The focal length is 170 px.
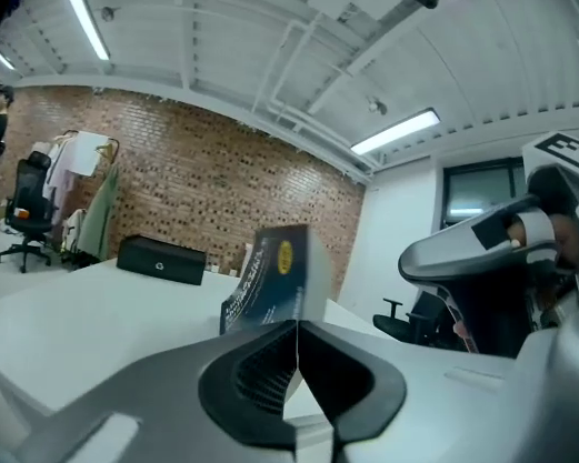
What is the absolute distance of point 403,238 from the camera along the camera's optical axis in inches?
81.31

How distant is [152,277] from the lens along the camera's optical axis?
1.188ft

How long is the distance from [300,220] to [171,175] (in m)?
1.881

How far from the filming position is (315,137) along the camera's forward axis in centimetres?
254.3

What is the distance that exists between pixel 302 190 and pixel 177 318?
248.1 cm

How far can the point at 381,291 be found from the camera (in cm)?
214.2

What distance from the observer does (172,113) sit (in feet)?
5.987

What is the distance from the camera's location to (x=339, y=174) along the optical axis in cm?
283.3

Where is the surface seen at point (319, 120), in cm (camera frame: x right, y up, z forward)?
(43.8, 169.5, 229.0)

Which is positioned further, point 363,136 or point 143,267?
point 363,136

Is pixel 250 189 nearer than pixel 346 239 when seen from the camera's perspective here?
Yes

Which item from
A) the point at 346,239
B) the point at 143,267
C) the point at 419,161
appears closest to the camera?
the point at 143,267

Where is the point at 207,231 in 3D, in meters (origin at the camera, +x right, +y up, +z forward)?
(-1.057, 0.008, 2.053)

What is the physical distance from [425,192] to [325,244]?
1.703 meters

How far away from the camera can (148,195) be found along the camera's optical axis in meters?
1.772

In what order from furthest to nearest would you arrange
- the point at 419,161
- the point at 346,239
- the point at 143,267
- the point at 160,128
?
the point at 346,239 → the point at 419,161 → the point at 160,128 → the point at 143,267

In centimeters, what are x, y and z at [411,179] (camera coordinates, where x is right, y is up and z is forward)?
(184.6, 82.3, 216.2)

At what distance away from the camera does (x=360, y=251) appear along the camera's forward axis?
2744 mm

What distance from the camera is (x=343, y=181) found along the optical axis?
2870mm

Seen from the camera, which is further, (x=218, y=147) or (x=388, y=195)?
(x=388, y=195)

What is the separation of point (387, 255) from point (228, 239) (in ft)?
7.435

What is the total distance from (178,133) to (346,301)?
143.15 inches

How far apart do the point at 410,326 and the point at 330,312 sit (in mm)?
1564
